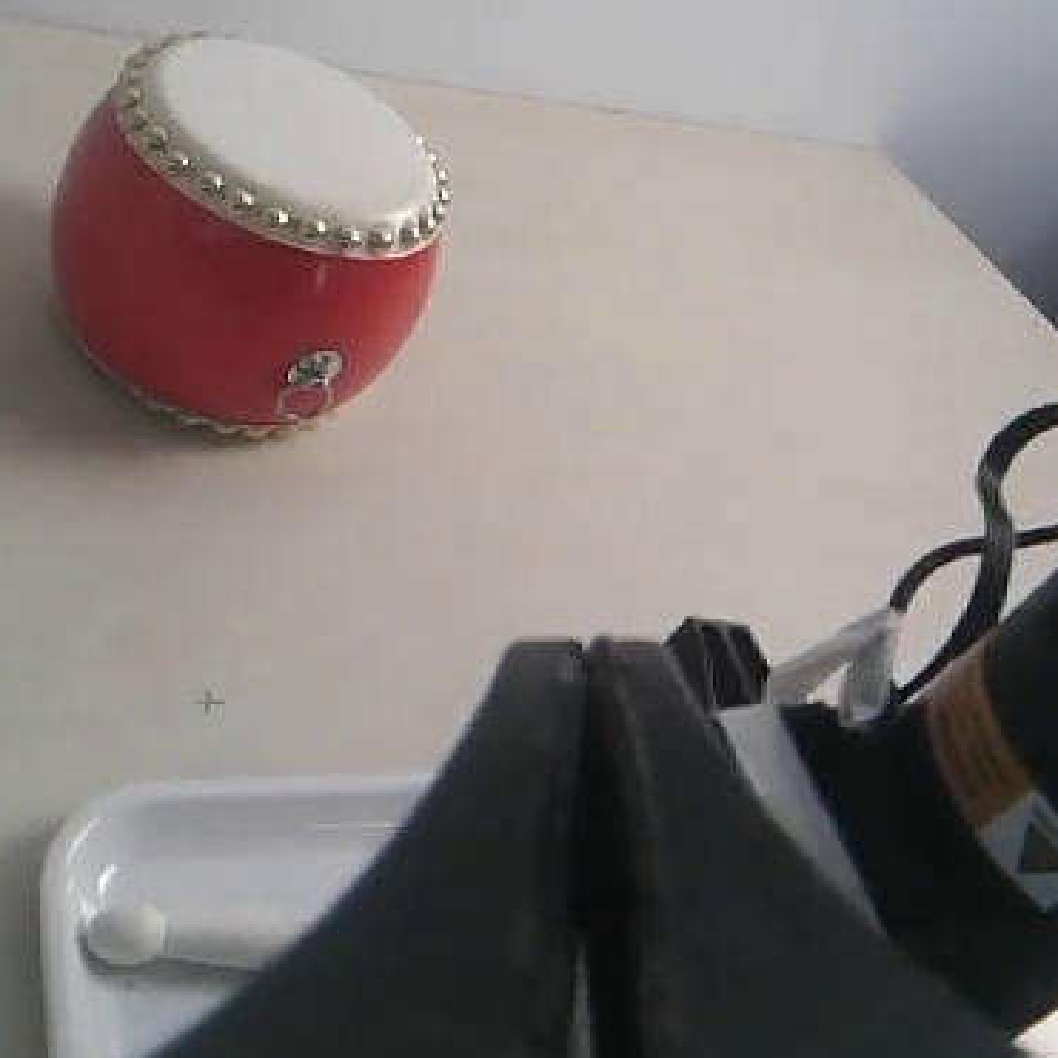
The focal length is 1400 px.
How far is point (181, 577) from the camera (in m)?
0.462
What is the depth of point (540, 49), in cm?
83.9
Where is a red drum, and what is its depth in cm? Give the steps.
Pixel: (249, 232)
Edges: (70, 151), (417, 325)
Span in pixels = √((417 − 70)² + (325 − 151)²) = 388 px
Actual span ≈ 13.4 cm
Distance = focal length × actual span ÷ span in pixels = 1400 × 13.4 ÷ 388 = 48.4 cm
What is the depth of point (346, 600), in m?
0.486
